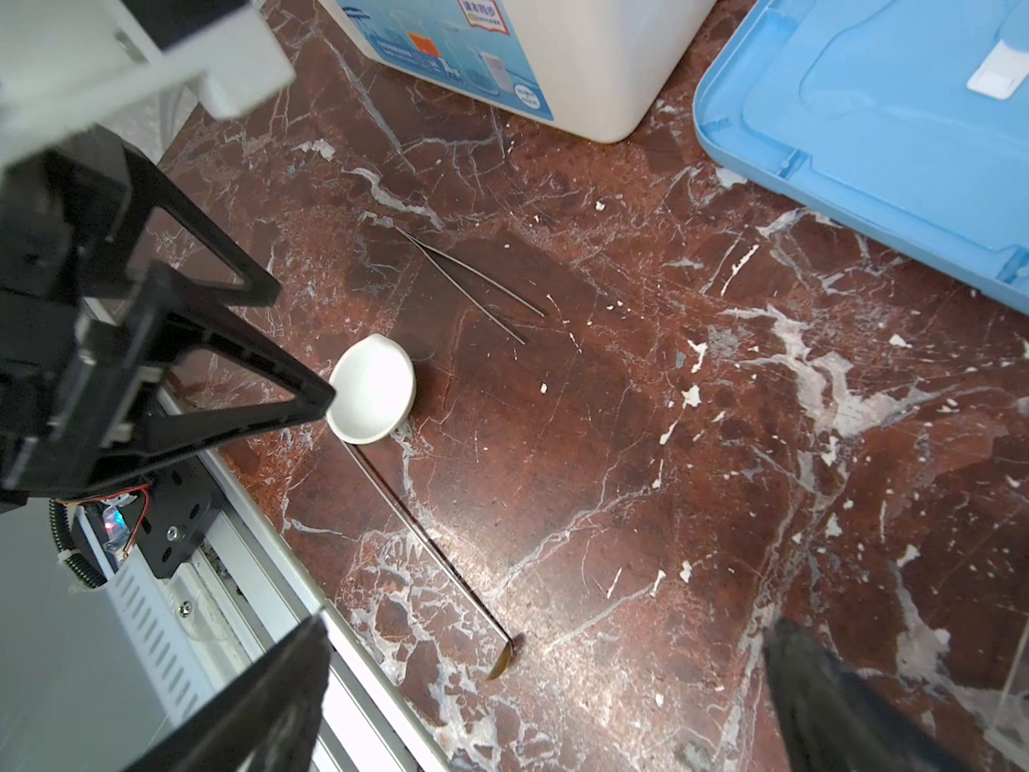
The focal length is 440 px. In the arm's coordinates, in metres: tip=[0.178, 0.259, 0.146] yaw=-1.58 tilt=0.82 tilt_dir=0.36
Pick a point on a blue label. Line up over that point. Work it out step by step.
Blue label: pixel (452, 41)
Where the gripper would land: (634, 572)
Gap right in the picture ≈ -0.088 m
Gap up in the picture ≈ 0.301 m
Picture right, in the arm's axes = (cos(yaw), sin(yaw)) = (cos(-1.58), sin(-1.58)) = (-0.009, -1.000)
Picture up, in the arm's axes = (-sin(yaw), cos(yaw)) = (1.000, -0.009)
Move = gap right · picture right + gap up · picture up = -0.088 · (-0.009, -1.000) + 0.301 · (1.000, -0.009) = (0.302, 0.085) m
New position = tip + move = (0.178, 0.259) + (0.302, 0.085) = (0.480, 0.344) m
Distance to move = √(0.302² + 0.085²) = 0.314 m
Already lined up (within 0.02 m)? 0.314 ≥ 0.02, so no
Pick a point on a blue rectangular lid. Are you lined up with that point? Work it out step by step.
Blue rectangular lid: pixel (971, 127)
Where the gripper would land: (634, 572)
Gap right in the picture ≈ 0.174 m
Gap up in the picture ≈ 0.194 m
Picture right, in the arm's axes = (cos(yaw), sin(yaw)) = (cos(-1.58), sin(-1.58)) = (-0.009, -1.000)
Picture up, in the arm's axes = (-sin(yaw), cos(yaw)) = (1.000, -0.009)
Move = gap right · picture right + gap up · picture up = 0.174 · (-0.009, -1.000) + 0.194 · (1.000, -0.009) = (0.192, -0.176) m
New position = tip + move = (0.178, 0.259) + (0.192, -0.176) = (0.370, 0.083) m
Distance to move = √(0.192² + (-0.176)²) = 0.260 m
Lined up (within 0.02 m)? 0.260 ≥ 0.02, so no
